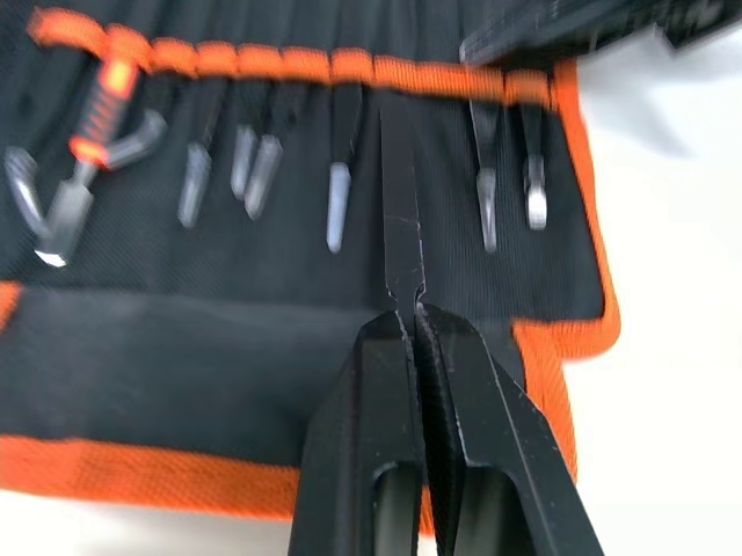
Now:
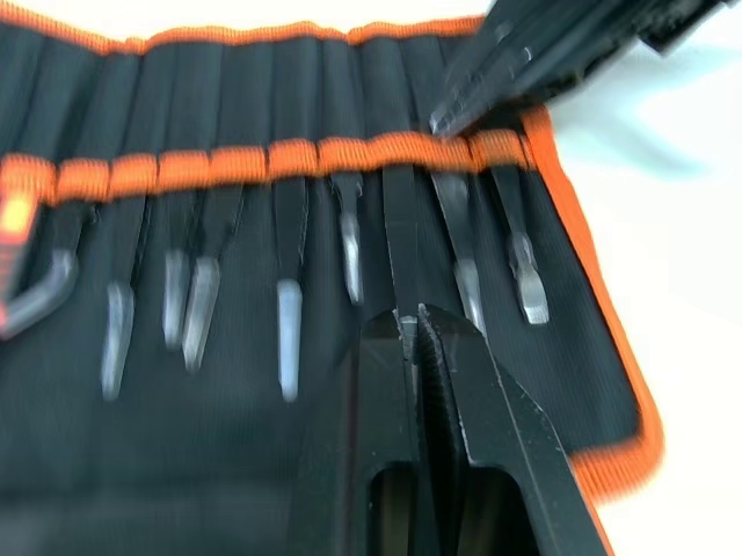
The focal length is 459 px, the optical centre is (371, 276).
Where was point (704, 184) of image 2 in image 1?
[695, 167]
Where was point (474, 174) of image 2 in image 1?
[504, 111]
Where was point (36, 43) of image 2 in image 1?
out of view
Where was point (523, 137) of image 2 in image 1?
[553, 90]
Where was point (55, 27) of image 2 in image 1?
out of view
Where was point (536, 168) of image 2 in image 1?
[556, 118]
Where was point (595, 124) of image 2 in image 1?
[620, 98]
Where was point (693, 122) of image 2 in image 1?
[706, 115]
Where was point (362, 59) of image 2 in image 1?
out of view
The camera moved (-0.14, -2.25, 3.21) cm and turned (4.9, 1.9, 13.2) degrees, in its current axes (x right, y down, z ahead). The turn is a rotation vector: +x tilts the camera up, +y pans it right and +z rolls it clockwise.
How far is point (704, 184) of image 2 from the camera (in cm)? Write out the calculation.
In image 1: (695, 167)
Lens distortion: small
Corrected for the turn = (695, 167) rotated by (-4.9, -1.9, -13.2) degrees = (639, 143)
Parallax in x = 639 - 704 = -65 px
Pixels from centre = 639 - 371 = 268 px
Depth = (focal length * move right - pixels from centre * move ahead) / parallax = (459 * (-0.14) - 268 * 3.21) / (-65) = (-64.26 - 860.28) / (-65) = -924.54 / (-65) = 14.2 cm
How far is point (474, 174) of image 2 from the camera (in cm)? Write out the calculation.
In image 1: (504, 111)
Lens distortion: small
Corrected for the turn = (504, 111) rotated by (-4.9, -1.9, -13.2) degrees = (449, 132)
Parallax in y = 132 - 174 = -42 px
Pixels from centre = 132 - 276 = -144 px
Depth = (focal length * move down - pixels from centre * move ahead) / parallax = (459 * (-2.25) - (-144) * 3.21) / (-42) = (-1032.75 - (-462.24)) / (-42) = -570.51 / (-42) = 13.6 cm
